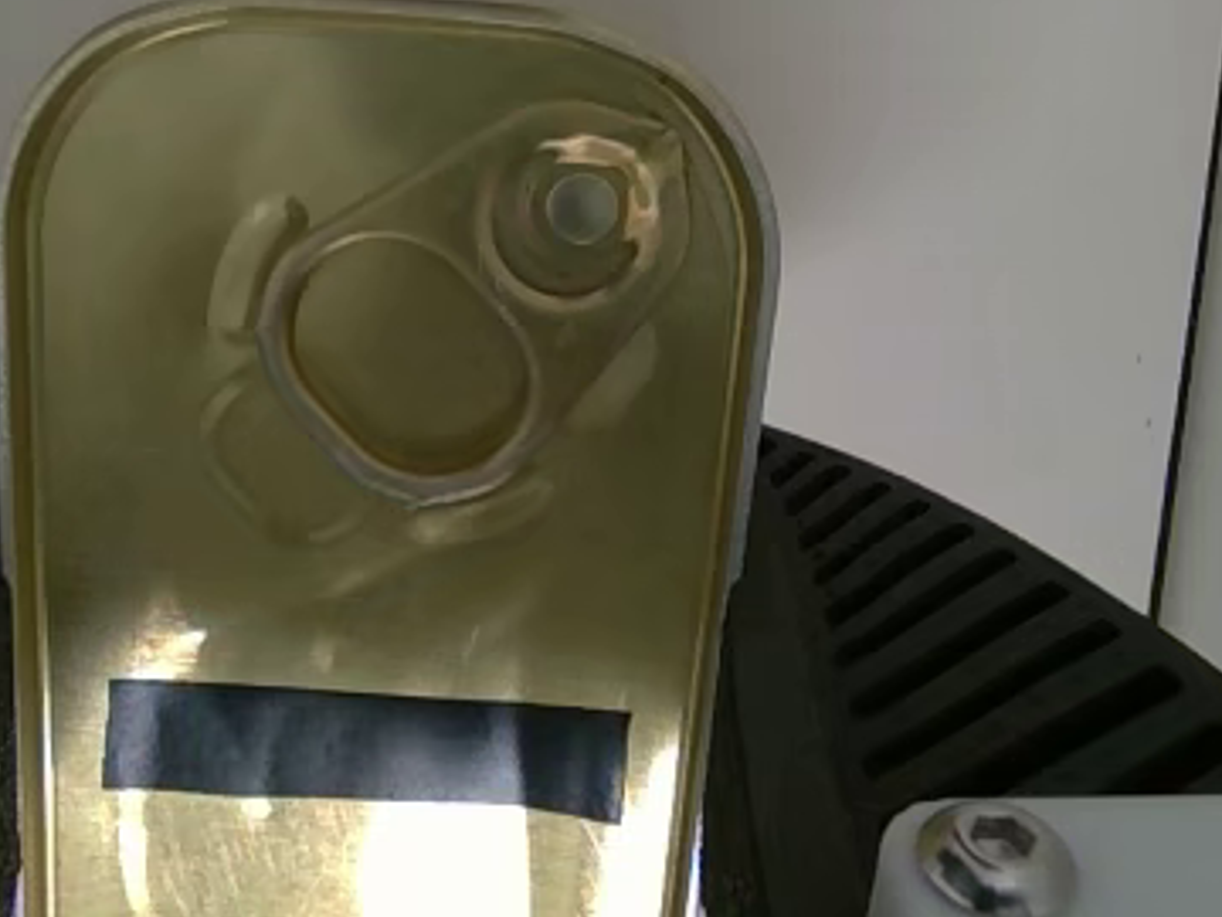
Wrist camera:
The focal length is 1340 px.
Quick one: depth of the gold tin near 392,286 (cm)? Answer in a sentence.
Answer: By my estimate, the gold tin near 392,286 is 9.2 cm from the camera.
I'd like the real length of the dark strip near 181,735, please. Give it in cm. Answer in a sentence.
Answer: The object referred to as the dark strip near 181,735 is roughly 3.8 cm long.
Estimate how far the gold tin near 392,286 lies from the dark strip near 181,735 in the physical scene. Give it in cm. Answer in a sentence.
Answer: The distance of the dark strip near 181,735 from the gold tin near 392,286 is about 3.6 cm.
